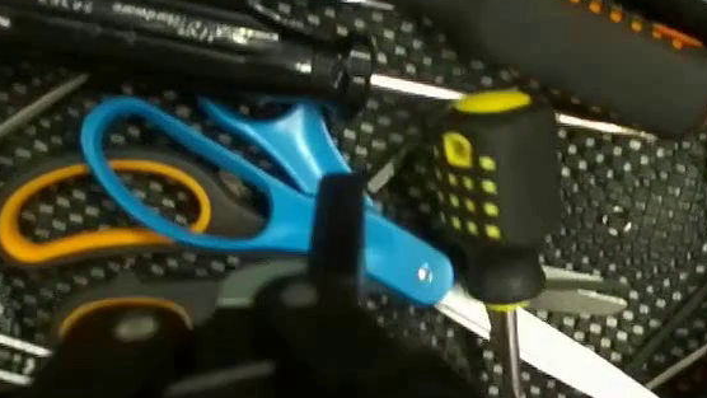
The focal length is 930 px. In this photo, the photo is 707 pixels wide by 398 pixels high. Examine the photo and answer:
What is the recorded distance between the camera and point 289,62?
242 millimetres

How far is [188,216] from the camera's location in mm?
268

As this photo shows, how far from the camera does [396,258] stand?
10.26 inches

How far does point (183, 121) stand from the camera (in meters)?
0.26

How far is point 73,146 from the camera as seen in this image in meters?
0.27

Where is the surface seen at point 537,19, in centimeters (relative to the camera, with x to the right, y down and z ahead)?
(4.9, -4.8, 24.6)

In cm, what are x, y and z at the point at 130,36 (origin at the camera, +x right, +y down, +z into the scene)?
(-5.5, -4.1, 23.8)

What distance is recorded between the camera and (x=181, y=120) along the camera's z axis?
0.26m

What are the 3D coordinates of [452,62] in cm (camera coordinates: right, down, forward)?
(2.8, -3.9, 26.5)

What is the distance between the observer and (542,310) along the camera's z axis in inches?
11.37

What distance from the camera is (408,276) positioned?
0.862 feet

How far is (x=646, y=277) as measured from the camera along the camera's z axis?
0.29 meters
